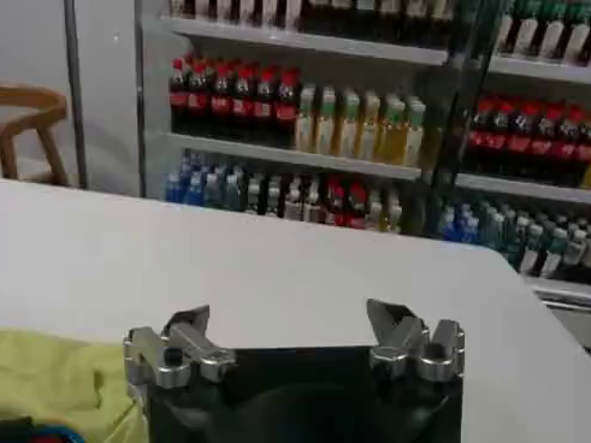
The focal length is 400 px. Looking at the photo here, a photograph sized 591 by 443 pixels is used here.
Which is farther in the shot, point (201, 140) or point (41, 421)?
point (201, 140)

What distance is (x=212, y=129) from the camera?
1.367 metres

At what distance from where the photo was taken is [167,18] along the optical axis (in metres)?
1.210

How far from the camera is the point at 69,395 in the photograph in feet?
0.988

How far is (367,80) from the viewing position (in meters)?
1.576

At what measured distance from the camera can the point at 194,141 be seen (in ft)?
4.372

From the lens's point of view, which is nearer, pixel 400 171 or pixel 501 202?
pixel 400 171

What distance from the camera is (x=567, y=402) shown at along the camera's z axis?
0.370 m

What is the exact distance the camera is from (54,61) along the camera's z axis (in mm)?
1869

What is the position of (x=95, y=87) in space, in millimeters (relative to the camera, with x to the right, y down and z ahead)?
(-970, -649, 1899)

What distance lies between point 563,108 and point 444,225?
55.2 cm

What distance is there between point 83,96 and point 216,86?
3.317 feet

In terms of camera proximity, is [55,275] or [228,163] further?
[228,163]

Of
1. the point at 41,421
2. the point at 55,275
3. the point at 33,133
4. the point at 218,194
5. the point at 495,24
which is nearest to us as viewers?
the point at 41,421

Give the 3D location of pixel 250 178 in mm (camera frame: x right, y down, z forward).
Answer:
(-167, -158, 1486)

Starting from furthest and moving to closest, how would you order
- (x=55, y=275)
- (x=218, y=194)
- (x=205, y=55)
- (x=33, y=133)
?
1. (x=33, y=133)
2. (x=205, y=55)
3. (x=218, y=194)
4. (x=55, y=275)

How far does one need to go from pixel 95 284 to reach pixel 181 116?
104.0cm

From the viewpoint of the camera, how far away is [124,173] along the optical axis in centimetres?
206.1

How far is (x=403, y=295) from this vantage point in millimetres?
499

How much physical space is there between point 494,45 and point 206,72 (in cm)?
85.9

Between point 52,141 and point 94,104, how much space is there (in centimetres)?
50.8

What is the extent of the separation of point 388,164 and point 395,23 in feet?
1.400

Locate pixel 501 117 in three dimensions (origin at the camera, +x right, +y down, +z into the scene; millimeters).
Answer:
(646, -326, 1274)
